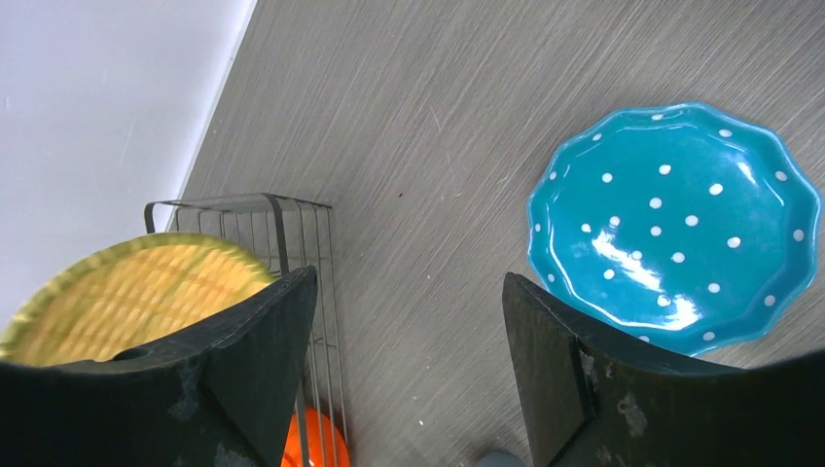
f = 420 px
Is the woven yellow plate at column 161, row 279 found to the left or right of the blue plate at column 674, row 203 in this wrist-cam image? left
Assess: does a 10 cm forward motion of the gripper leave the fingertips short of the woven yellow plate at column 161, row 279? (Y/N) N
